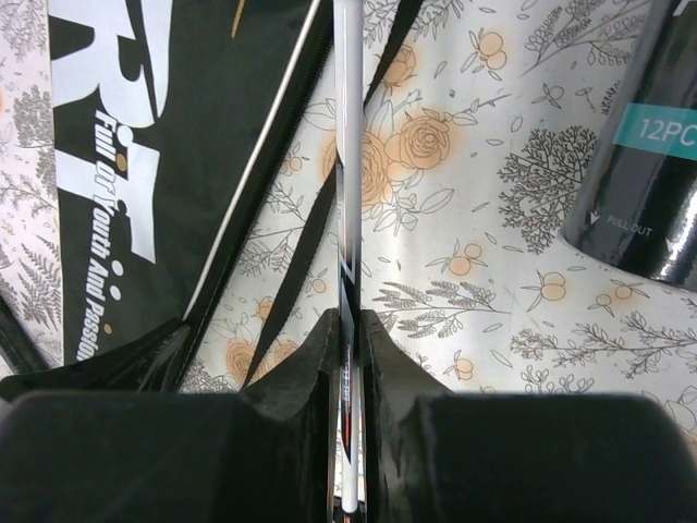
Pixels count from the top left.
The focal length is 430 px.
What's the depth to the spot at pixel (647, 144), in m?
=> around 0.131 m
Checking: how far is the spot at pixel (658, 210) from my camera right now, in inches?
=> around 5.1 in
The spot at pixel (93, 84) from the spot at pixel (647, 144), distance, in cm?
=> around 31.3 cm
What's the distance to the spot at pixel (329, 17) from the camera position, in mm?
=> around 206 mm
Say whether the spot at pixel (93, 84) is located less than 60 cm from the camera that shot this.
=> yes
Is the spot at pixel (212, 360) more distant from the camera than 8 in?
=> yes
